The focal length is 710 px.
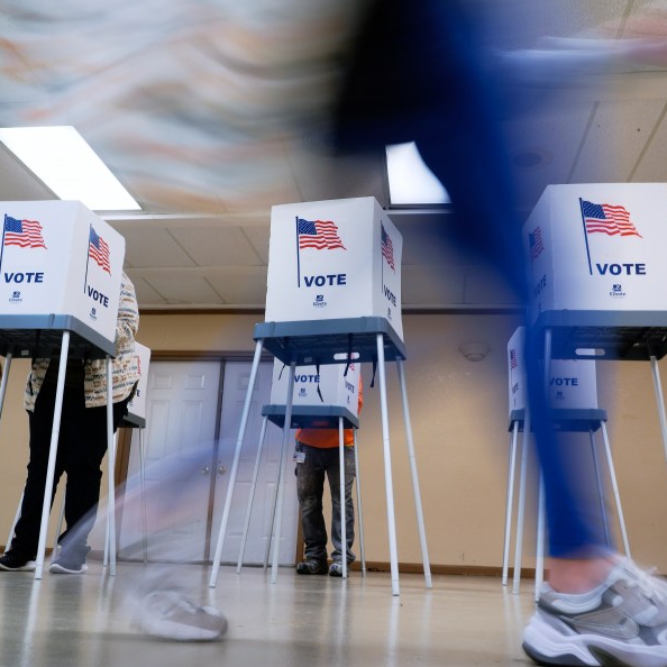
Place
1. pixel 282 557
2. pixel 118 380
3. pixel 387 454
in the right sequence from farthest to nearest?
pixel 282 557
pixel 118 380
pixel 387 454

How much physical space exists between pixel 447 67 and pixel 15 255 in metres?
1.83

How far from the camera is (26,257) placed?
2.05 meters

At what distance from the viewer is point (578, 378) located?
292cm

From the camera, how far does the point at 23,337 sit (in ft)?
6.91

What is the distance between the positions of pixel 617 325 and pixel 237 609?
1.15m

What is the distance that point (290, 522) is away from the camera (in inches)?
214

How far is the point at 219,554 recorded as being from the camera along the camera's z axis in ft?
5.96

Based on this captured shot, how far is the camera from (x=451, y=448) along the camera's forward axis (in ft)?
17.5

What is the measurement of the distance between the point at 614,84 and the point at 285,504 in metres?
5.18

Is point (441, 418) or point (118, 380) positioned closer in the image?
point (118, 380)

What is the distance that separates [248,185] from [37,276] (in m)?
1.57

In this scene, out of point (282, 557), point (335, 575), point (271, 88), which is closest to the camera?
point (271, 88)

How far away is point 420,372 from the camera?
18.2 feet

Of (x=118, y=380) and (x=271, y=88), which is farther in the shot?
(x=118, y=380)

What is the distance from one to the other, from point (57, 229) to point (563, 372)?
151 cm

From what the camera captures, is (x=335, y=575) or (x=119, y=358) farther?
(x=335, y=575)

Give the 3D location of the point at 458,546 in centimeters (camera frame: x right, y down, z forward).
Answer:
(90, 154, 514)

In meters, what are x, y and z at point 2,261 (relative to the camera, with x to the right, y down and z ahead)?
(-0.96, -0.21, 2.06)

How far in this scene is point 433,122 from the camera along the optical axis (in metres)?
0.58

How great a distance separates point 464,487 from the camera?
5.25 metres

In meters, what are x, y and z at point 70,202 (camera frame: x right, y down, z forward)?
(-0.77, -0.38, 2.07)

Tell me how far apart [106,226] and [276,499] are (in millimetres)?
1116
